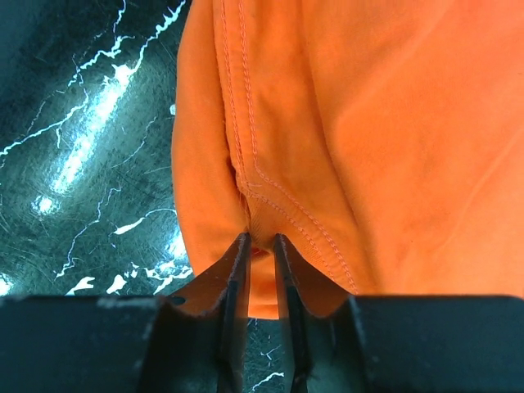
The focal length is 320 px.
The along-axis distance from the fingertips to the orange cloth at 352,127 works out to 3.0 centimetres.
Compared with the fingertips, the orange cloth at 352,127 sits off to the side by 3.9 centimetres to the right.
